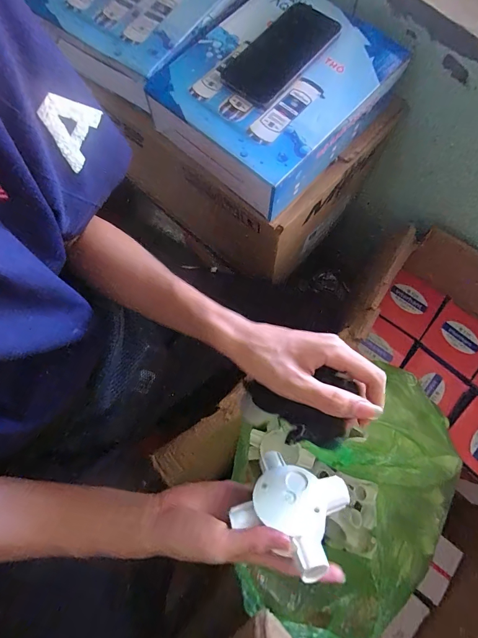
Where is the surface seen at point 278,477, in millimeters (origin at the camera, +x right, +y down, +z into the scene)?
(39, 151, 340)

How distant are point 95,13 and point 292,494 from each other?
64.1 centimetres

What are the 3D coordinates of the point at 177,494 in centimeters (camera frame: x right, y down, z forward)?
(-5.9, 16.8, 34.7)

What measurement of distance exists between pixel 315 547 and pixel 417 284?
0.590 meters

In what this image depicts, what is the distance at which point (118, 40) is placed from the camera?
451 millimetres

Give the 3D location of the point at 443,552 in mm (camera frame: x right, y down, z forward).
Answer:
(451, 511, 779)

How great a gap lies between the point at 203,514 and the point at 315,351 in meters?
0.176

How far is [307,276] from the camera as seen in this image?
730 millimetres

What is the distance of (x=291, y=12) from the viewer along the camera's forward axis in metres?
0.450

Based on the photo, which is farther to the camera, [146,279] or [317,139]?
[317,139]

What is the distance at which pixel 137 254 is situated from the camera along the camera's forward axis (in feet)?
1.177

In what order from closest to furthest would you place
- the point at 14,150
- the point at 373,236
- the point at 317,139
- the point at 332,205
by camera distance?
the point at 14,150, the point at 317,139, the point at 332,205, the point at 373,236

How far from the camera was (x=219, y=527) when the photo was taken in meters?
0.306

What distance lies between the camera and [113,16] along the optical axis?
46.0cm

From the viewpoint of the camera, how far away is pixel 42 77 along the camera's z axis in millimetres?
248

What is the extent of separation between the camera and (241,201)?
0.473 meters

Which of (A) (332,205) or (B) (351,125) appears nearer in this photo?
(B) (351,125)

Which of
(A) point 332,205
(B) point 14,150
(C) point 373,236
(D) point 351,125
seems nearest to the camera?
(B) point 14,150

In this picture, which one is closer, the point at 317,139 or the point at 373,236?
the point at 317,139

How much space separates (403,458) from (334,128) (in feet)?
1.458

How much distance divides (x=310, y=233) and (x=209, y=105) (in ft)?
0.929

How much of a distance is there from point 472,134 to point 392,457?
1.500ft

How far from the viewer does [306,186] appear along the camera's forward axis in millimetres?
454
